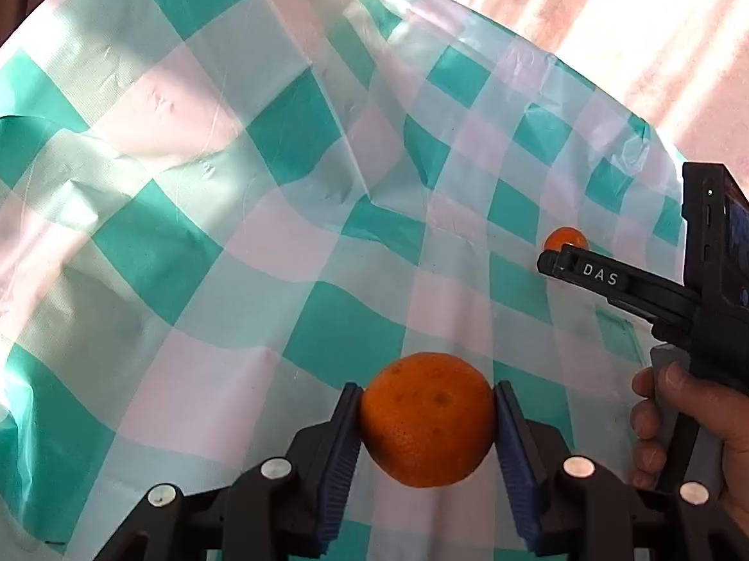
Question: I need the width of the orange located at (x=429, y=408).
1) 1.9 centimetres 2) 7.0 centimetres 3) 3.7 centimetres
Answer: 3)

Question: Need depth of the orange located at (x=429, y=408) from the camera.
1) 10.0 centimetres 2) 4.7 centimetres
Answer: 1)

